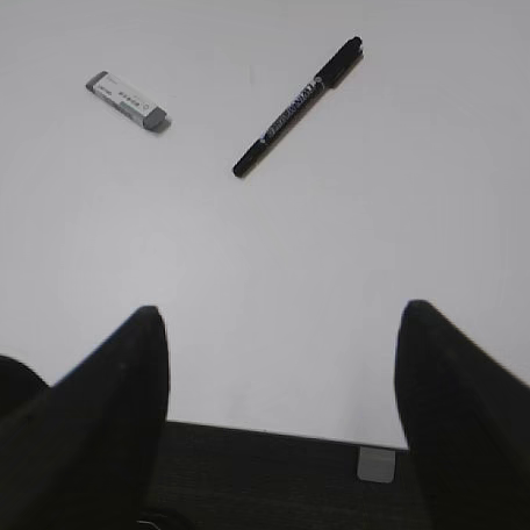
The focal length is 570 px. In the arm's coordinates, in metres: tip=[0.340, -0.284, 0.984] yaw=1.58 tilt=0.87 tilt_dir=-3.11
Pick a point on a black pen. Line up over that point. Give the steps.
Black pen: at (330, 73)
Going straight down, the gripper lands at: (286, 441)
Offset right in the image ~ 0.033 m
Offset up in the image ~ 0.236 m
Image right, in the arm's axes = (cos(yaw), sin(yaw)) = (cos(1.58), sin(1.58)) = (-0.009, 1.000)
Image up, in the arm's axes = (-sin(yaw), cos(yaw)) = (-1.000, -0.009)
Move = offset right * image right + offset up * image up = 0.033 * (-0.009, 1.000) + 0.236 * (-1.000, -0.009) = (-0.236, 0.031) m
Goal = tip + move = (0.340, -0.284) + (-0.236, 0.031) = (0.104, -0.253) m
Distance to move = sqrt((-0.236)**2 + 0.031**2) = 0.238 m
Lined up to begin with (within 0.02 m)? 0.238 >= 0.02, so no
